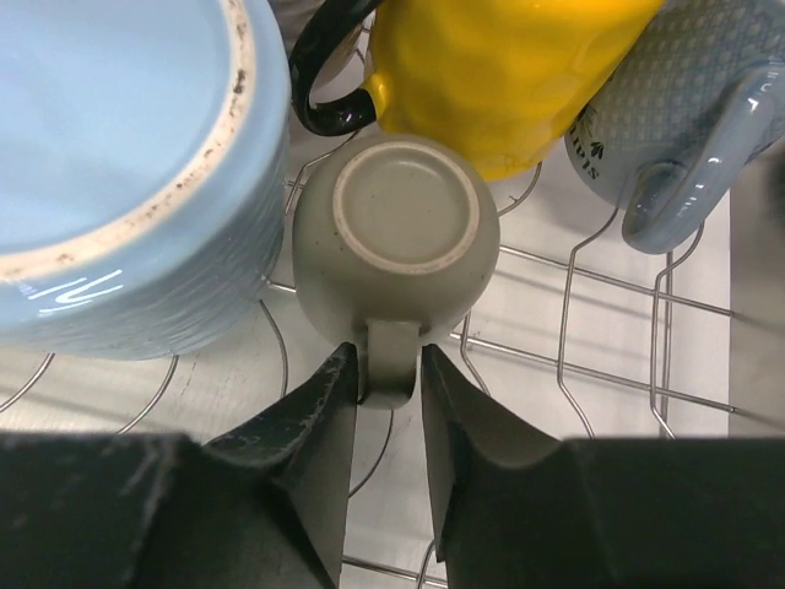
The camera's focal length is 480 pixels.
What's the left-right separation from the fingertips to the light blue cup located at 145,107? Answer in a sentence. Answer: To line the gripper up with the light blue cup located at 145,107, it needs to move 4.5 cm left.
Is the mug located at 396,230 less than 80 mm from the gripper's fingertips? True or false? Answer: True
